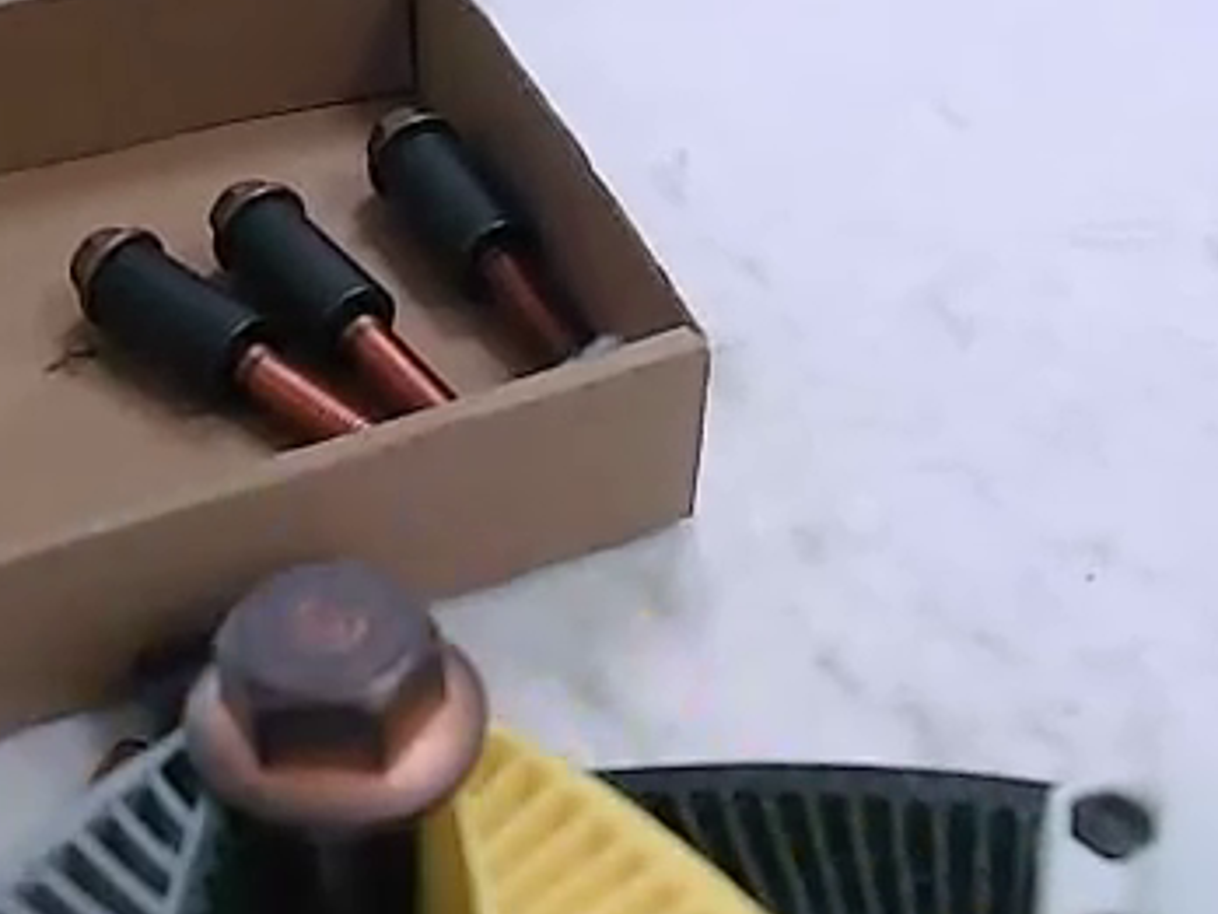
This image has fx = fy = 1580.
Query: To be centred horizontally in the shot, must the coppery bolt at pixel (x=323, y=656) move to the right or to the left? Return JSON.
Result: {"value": "right"}
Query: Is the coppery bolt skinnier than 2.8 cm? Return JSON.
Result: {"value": true}
